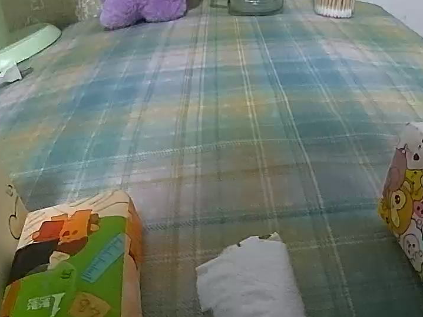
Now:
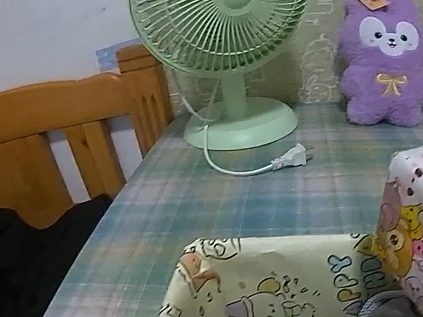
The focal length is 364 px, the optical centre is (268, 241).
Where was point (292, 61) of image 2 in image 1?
out of view
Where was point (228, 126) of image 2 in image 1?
out of view
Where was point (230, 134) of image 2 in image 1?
out of view
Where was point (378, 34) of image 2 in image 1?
out of view
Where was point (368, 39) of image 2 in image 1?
out of view
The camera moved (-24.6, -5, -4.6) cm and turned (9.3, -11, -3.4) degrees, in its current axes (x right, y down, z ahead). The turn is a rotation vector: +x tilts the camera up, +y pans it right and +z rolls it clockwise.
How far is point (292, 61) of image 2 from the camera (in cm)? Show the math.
In image 1: out of view, so can't triangulate
Estimated depth ≈ 55.0 cm
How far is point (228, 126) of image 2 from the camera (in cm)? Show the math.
In image 1: out of view, so can't triangulate
Estimated depth ≈ 48.8 cm
